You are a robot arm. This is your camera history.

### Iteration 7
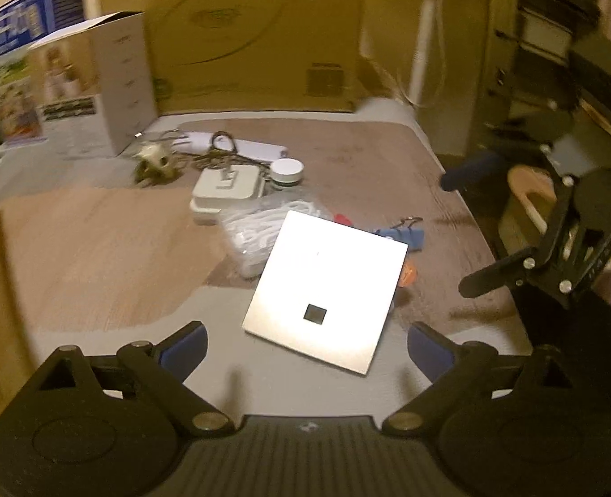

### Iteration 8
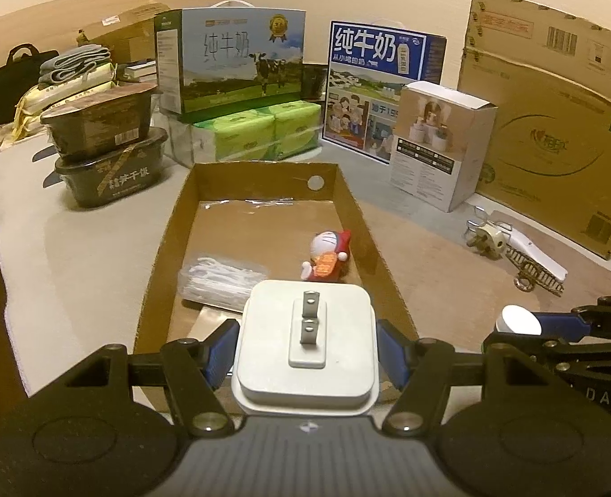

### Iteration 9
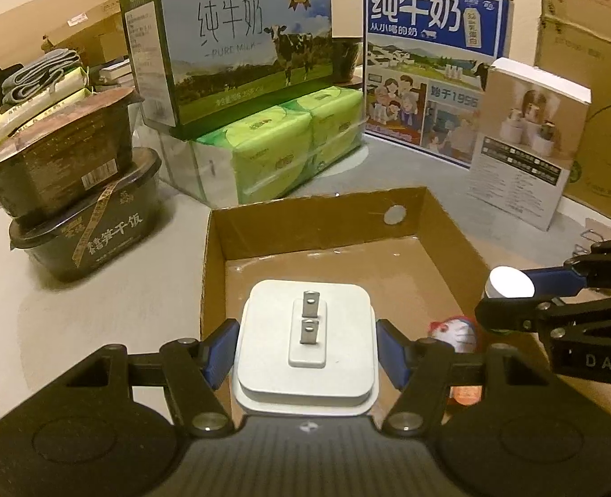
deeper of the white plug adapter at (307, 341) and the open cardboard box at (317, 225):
The open cardboard box
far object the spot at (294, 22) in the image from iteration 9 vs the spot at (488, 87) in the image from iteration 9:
The spot at (294, 22) in the image from iteration 9
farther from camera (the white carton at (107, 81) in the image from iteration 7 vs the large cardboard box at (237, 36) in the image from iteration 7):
The large cardboard box
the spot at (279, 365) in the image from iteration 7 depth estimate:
0.199 metres
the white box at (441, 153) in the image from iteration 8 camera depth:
0.482 metres
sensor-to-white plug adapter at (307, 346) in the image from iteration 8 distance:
0.122 metres
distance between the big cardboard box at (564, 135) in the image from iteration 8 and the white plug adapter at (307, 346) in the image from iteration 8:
0.577 metres
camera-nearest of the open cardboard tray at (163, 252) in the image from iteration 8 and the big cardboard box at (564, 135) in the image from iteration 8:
The open cardboard tray
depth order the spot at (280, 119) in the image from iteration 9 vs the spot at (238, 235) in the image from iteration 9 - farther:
The spot at (280, 119) in the image from iteration 9
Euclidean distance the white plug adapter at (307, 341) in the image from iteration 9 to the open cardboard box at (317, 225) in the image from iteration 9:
0.208 metres
